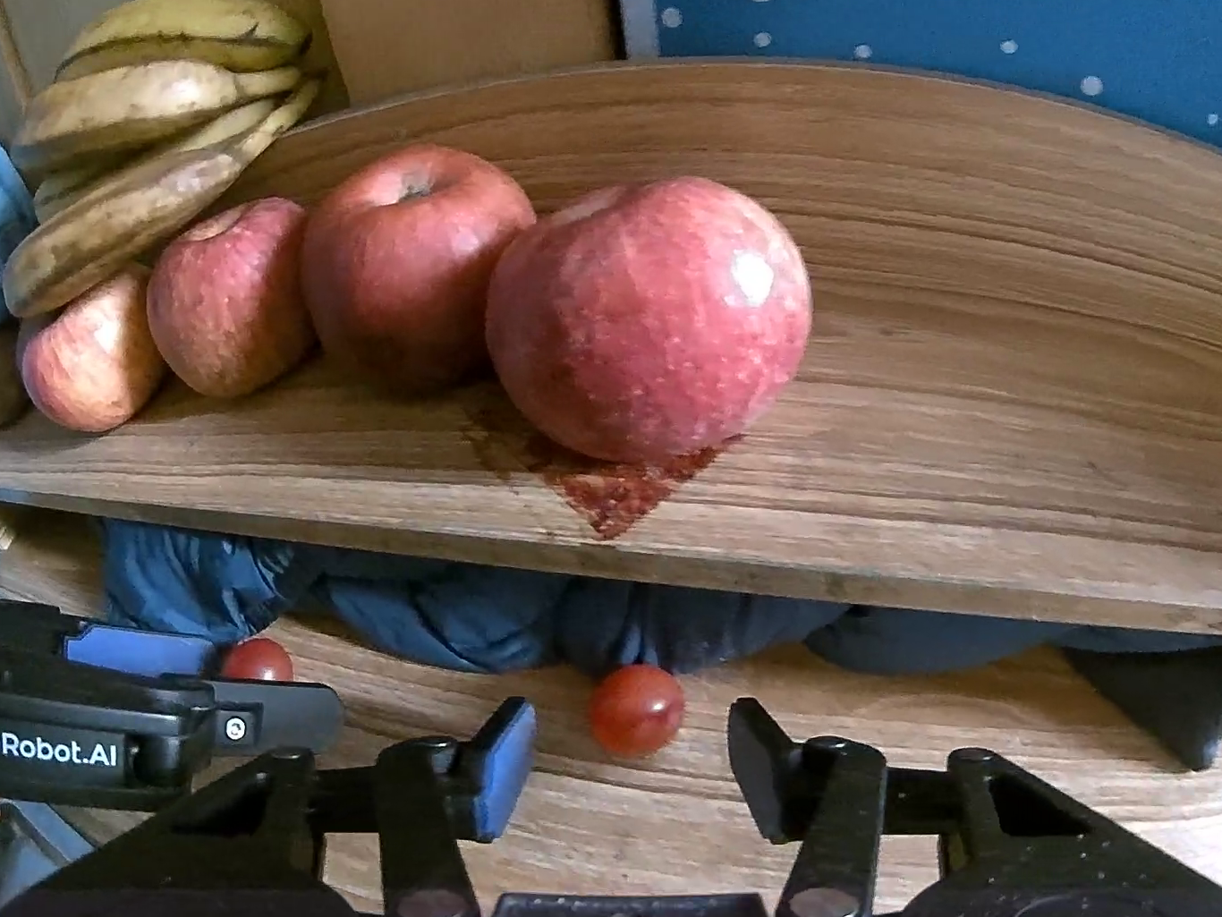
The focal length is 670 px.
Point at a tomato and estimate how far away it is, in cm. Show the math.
Position in the image: (639, 705)
Edges: (589, 711), (683, 711)
Size in pixels = 683 - 589 = 94 px
Physical size: about 2.5 cm
Depth = focal length * physical size / size in pixels = 670 * 2.5 / 94 = 17.8 cm
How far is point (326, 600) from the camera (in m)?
0.199
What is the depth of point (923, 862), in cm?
14.5
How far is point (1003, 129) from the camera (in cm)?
13.2
